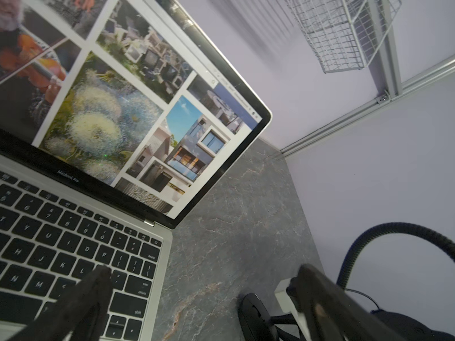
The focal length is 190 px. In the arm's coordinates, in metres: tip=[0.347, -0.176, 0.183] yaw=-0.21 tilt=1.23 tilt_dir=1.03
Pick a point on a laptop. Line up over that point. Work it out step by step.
Laptop: at (93, 115)
Where the gripper would land: (89, 297)
Error right in the picture ≈ -0.066 m, ignoring height (the point only appears right of the landing spot because of the viewpoint)
Error up in the picture ≈ 0.141 m
Picture right, in the arm's axes = (cos(yaw), sin(yaw)) = (cos(-0.21), sin(-0.21)) = (0.978, -0.208)
Picture up, in the arm's axes = (-sin(yaw), cos(yaw)) = (0.208, 0.978)
Move = error right × picture right + error up × picture up = -0.066 × (0.978, -0.208) + 0.141 × (0.208, 0.978) = (-0.035, 0.152) m
Target = tip + move = (0.347, -0.176) + (-0.035, 0.152) = (0.312, -0.024) m
Length of the move = √((-0.035)² + 0.152²) = 0.156 m
Lined up before the move (within 0.02 m)? 0.156 ≥ 0.02, so no
